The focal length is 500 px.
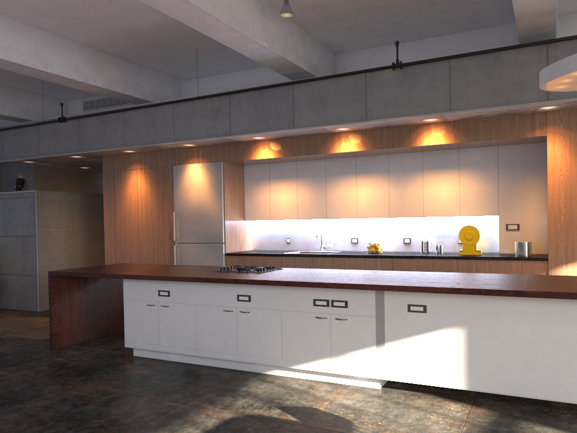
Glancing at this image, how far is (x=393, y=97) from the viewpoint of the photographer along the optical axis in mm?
5955

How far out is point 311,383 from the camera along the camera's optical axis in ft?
15.3

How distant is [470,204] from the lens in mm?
6593

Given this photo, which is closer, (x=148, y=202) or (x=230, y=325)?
(x=230, y=325)

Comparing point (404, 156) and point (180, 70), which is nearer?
point (404, 156)

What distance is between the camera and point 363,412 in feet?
12.9

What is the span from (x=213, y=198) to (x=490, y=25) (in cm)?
452

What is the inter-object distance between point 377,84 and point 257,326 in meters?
3.20

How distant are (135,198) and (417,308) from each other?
5.80 metres

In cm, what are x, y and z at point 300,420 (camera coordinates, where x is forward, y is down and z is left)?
(380, 147, 7)

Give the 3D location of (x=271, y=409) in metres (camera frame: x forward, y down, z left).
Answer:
(4.03, 1.47, 0.30)

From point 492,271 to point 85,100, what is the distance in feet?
26.5

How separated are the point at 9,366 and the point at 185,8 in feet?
13.8

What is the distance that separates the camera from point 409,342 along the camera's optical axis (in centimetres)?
429

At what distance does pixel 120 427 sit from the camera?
12.3 ft

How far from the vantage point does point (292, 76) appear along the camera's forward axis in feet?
22.1

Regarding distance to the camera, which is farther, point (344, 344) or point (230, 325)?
point (230, 325)

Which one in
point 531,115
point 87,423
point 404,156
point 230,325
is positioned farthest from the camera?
point 404,156

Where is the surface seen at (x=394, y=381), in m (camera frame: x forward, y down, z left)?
(4.67, 1.44, -0.80)

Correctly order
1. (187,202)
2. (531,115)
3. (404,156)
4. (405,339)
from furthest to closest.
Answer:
1. (187,202)
2. (404,156)
3. (531,115)
4. (405,339)

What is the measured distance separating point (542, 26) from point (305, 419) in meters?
4.47

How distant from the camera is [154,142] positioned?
7.58 m

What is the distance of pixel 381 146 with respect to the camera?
654 centimetres
